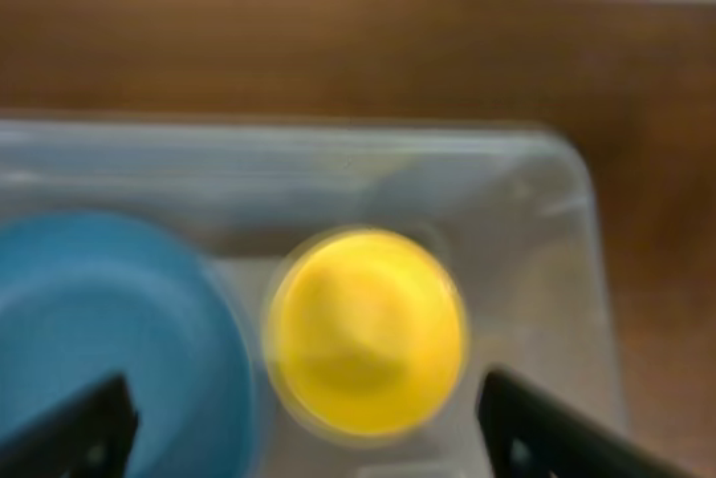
[request] Relative to where the hand is now, is the container at column 483, row 191 left or right? Use a full sentence.
[reply] The container at column 483, row 191 lies to the gripper's right.
[request] Given the gripper's current pointing direction, how far ahead of the fingertips is the container at column 483, row 191 (cm)? Use a full sentence.
[reply] Depth-wise, along the approach, the container at column 483, row 191 lies in front of the fingers by 17.3 cm.
